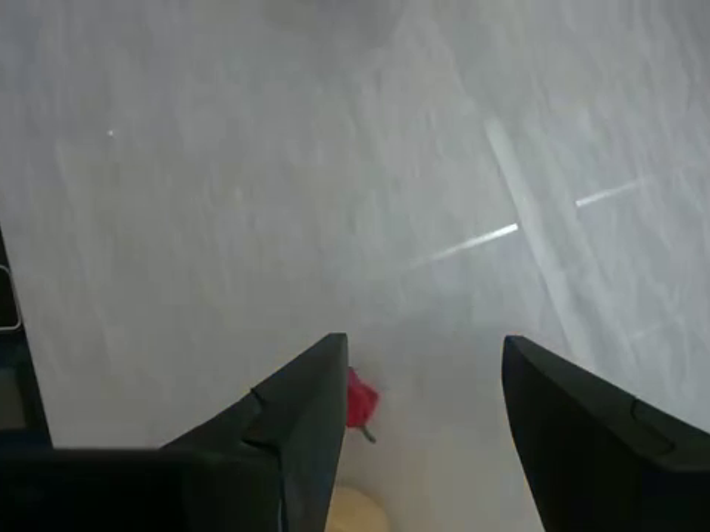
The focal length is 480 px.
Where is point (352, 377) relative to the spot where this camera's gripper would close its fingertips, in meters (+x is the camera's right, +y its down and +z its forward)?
(-0.018, 0.043, 0.159)

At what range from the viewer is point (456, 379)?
265 millimetres

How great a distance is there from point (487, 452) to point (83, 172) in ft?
0.996

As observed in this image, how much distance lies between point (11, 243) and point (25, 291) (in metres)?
0.035

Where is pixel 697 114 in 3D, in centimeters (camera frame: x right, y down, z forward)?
(19.1, -8.5, 25.6)

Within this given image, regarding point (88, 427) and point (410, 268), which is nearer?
point (410, 268)

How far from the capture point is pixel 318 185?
0.291 metres

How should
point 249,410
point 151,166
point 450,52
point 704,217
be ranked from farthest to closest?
point 151,166
point 450,52
point 704,217
point 249,410

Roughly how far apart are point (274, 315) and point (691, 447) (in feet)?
0.811

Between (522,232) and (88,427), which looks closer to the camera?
(522,232)

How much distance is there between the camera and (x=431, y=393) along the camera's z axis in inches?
10.52

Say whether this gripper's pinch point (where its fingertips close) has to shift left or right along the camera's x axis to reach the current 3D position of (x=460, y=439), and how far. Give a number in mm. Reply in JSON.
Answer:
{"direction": "right", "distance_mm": 42}

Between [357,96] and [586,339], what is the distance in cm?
19.3

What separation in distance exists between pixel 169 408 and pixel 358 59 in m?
0.240

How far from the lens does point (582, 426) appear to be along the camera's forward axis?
0.228 ft

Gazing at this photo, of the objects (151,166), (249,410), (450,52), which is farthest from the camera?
(151,166)

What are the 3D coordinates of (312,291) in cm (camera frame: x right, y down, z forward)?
(-2.4, 1.5, 28.5)

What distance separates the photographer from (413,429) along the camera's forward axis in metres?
0.267

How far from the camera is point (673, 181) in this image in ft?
0.835

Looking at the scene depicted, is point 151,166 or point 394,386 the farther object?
point 151,166

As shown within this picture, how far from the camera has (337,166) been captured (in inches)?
11.43

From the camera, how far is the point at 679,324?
0.247 metres

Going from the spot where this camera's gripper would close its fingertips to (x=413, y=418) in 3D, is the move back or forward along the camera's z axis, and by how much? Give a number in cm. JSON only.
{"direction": "forward", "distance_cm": 15.9}

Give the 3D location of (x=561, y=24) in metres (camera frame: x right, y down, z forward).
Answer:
(0.121, -0.142, 0.274)

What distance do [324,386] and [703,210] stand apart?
0.264m

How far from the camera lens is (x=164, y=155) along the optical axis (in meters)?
0.312

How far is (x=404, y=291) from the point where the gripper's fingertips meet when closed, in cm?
16.8
